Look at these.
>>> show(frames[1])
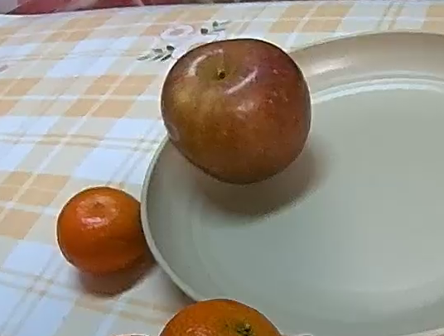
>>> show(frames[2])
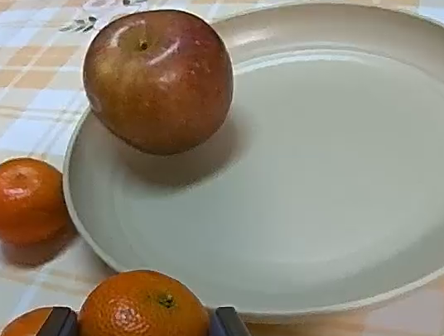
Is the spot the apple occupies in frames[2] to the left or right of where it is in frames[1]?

left

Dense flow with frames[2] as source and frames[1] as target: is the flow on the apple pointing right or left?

right

